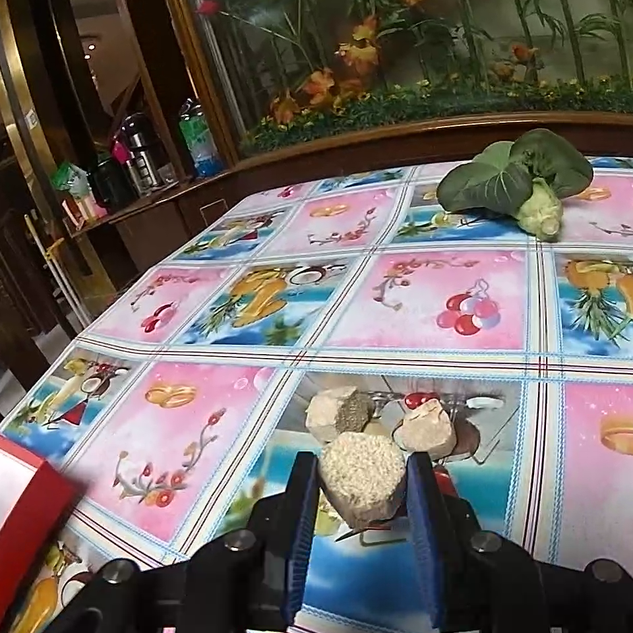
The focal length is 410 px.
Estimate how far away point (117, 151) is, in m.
1.491
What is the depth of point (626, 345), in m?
0.192
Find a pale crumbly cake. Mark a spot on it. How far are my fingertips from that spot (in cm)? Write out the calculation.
Where the fingertips would meet: at (362, 475), depth ≈ 12.9 cm
Pale crumbly cake: at (362, 478), depth ≈ 11.7 cm
Forward = object depth − fingertip depth = 11.7 − 12.9 = -1.2 cm
Right of the fingertips ≈ 0.0 cm
Down from the fingertips ≈ -0.3 cm
Total distance = √(forward² + right² + down²) = √((-1.2)² + 0.0² + (-0.3)²) = 1.2 cm
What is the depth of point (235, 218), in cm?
54.5
